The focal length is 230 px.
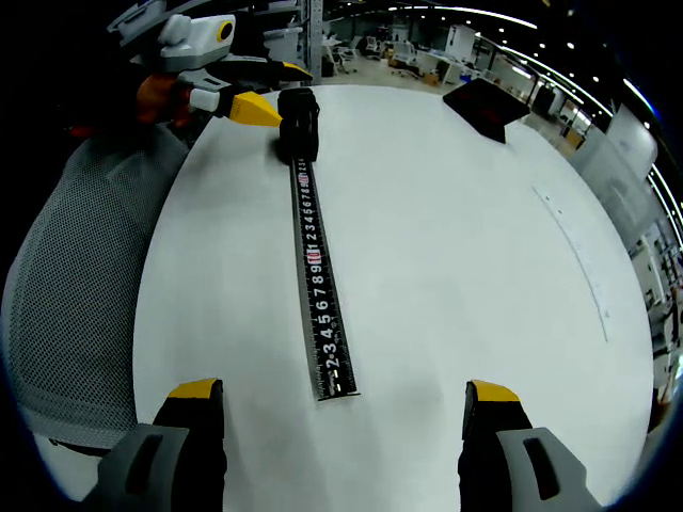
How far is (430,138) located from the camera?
0.294 m

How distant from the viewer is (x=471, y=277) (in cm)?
17.8

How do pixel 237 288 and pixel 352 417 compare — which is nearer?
pixel 352 417

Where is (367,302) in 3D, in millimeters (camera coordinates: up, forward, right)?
(-23, 165, 17)

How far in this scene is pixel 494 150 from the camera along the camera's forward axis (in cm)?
30.1

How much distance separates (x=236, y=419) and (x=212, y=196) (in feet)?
0.745

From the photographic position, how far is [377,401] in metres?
0.132

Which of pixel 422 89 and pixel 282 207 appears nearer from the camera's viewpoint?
pixel 282 207

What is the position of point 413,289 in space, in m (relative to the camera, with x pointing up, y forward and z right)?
(-0.014, 0.172, 0.054)

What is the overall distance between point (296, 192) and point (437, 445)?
0.247m

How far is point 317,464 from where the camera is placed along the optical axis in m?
0.109

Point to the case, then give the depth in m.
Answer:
(297, 116), 0.211 m

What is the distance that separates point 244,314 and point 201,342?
45mm

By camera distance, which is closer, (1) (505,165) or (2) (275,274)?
(2) (275,274)

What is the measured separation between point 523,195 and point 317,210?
300 millimetres

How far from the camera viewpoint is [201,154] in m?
0.271

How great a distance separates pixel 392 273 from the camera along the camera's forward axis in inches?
7.00

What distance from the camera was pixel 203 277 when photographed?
170 millimetres
